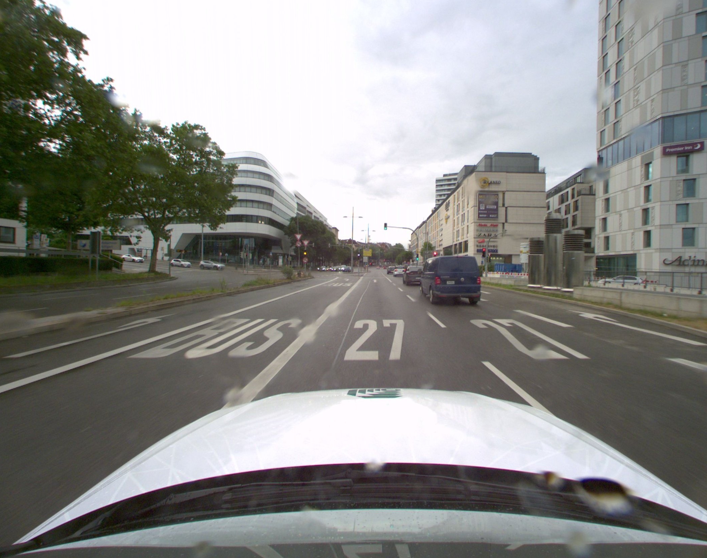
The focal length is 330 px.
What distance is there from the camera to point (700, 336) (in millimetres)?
6474

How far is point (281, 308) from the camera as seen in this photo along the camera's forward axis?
40.6 feet

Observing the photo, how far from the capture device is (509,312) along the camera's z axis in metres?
10.5

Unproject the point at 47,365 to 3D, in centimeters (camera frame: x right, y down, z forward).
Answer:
(-466, 130, 531)

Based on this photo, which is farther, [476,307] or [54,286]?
[54,286]

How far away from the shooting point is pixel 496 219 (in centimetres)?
6436

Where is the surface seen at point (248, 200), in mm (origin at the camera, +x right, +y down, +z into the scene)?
(-24886, -18604, 78470)

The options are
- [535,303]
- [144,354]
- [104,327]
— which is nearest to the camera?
[144,354]

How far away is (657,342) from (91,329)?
12.5 metres

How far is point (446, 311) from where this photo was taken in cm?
1088

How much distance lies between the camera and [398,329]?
7.95 metres

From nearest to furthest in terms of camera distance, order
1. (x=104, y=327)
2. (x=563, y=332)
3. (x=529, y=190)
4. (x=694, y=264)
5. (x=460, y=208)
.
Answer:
(x=563, y=332) < (x=104, y=327) < (x=694, y=264) < (x=529, y=190) < (x=460, y=208)

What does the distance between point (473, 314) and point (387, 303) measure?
174 inches

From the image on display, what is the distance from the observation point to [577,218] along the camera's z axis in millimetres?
66146

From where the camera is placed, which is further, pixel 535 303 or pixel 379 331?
pixel 535 303

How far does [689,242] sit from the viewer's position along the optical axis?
3663 centimetres

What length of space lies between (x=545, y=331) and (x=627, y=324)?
2.54m

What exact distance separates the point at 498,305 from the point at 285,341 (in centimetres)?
895

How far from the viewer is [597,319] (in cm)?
886

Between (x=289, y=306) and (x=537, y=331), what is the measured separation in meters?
8.85

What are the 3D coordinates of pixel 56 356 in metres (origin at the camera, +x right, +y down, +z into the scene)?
(-4.99, 1.28, 5.84)

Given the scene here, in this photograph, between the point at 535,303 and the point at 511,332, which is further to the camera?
the point at 535,303

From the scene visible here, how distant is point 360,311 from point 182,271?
183 feet
